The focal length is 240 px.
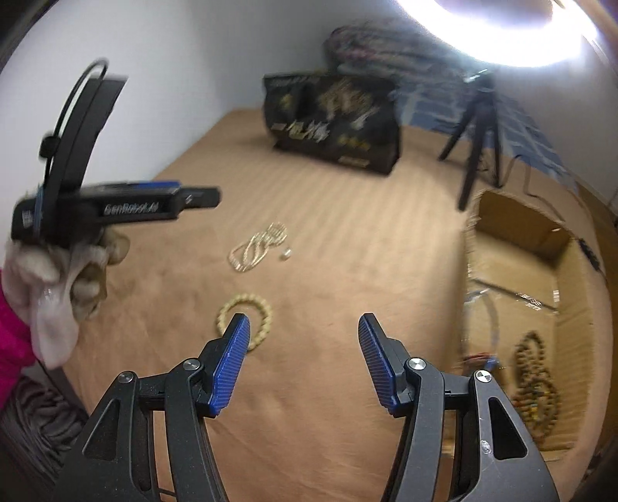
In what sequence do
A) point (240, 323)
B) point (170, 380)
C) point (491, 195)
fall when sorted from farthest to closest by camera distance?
point (491, 195)
point (240, 323)
point (170, 380)

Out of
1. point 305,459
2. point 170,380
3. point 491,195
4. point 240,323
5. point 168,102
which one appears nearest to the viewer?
point 170,380

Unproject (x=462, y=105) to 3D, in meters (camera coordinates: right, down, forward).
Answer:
(0.546, -0.523, 0.557)

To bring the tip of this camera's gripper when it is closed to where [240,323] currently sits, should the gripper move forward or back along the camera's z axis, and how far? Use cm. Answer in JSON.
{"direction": "back", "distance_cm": 2.5}

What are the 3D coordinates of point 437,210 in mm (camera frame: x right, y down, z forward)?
(178, -62, 279)

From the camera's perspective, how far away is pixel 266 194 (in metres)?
0.342

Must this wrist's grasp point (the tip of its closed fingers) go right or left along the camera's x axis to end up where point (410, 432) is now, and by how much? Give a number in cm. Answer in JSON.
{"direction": "right", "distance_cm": 2.7}

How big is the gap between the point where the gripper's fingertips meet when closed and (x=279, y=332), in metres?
0.098

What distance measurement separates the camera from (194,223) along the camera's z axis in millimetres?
332

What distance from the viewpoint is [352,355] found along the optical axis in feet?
0.639

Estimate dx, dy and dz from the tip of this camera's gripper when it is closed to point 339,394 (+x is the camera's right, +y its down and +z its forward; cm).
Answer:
(2.9, 8.0, 4.7)

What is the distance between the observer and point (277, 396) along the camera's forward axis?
0.599 ft

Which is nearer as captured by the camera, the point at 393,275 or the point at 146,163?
the point at 393,275

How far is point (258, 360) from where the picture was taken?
0.670 feet

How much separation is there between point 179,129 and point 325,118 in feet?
1.267

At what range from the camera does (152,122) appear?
0.399 meters

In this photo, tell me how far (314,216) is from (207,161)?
0.300 meters

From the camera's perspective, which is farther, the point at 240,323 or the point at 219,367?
the point at 240,323

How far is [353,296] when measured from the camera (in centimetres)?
22.9

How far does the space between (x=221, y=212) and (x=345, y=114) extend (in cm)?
23.4

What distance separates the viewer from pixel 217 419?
17.4 cm

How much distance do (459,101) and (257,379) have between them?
0.972 meters

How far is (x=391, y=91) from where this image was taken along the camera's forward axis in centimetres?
23.9

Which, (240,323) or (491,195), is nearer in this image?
(240,323)

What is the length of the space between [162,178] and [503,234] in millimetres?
626

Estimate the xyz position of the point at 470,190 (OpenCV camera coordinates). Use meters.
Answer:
(0.232, -0.093, 0.264)

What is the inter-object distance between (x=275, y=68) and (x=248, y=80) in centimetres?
14.0
